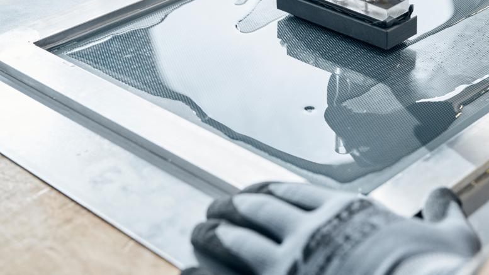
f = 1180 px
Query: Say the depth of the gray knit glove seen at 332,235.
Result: Maybe 68.0 cm.
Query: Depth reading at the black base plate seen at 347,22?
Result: Close to 93.0 cm.
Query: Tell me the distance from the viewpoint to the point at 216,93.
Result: Approximately 86.2 cm.
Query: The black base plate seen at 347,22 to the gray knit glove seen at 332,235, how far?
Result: My estimate is 27.9 cm.
